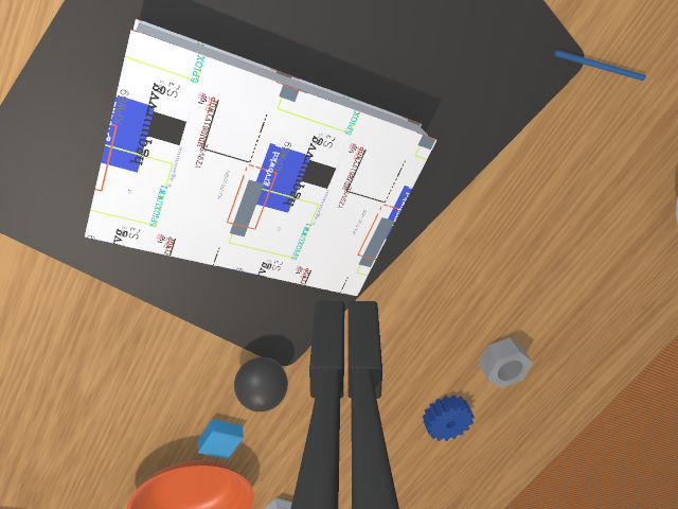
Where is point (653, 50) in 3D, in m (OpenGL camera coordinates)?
(0.217, 0.141, -0.385)

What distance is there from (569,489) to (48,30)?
265.9 centimetres

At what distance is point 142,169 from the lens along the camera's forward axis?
0.321m

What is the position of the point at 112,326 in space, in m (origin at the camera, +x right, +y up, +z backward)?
(-0.167, -0.053, -0.411)

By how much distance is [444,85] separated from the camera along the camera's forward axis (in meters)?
0.365

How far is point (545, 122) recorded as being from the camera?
1.303 ft

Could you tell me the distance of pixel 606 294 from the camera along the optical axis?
509 mm

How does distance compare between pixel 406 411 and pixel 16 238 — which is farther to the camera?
pixel 406 411

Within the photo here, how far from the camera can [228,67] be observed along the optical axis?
301mm

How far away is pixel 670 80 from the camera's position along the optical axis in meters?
0.400

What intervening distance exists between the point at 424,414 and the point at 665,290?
0.841 feet

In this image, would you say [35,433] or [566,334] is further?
[566,334]

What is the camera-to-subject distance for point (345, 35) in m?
0.334

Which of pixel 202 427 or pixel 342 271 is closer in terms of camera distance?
pixel 342 271

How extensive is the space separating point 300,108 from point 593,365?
1.370 ft

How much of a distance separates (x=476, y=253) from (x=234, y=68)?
0.803 ft

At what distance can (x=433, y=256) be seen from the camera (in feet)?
1.447
